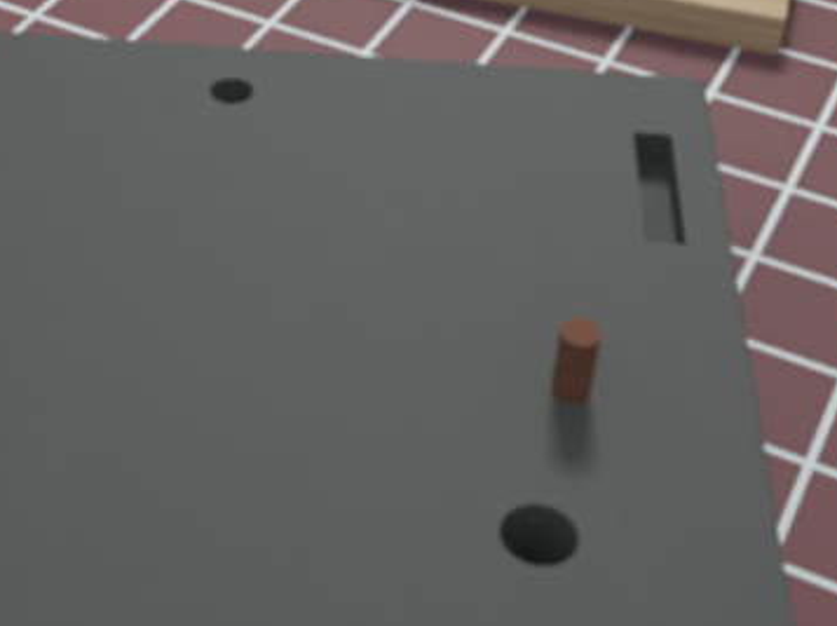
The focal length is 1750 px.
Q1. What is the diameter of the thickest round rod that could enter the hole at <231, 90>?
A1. ~0.3 in

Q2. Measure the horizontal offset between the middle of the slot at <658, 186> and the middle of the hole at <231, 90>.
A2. ~3.4 in

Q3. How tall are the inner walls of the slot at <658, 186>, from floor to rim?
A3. ~0.3 in

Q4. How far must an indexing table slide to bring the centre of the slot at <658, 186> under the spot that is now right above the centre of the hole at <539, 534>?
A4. ~3.5 in

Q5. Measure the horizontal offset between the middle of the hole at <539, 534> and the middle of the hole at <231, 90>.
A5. ~4.8 in

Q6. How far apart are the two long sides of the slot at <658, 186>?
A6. ~0.3 in

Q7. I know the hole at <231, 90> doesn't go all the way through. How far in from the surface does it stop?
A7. ~0.2 in

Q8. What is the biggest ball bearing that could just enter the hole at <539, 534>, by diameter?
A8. ~0.5 in

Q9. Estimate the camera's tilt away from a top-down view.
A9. ~47 degrees

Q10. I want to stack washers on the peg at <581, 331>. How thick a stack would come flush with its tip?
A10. ~0.5 in

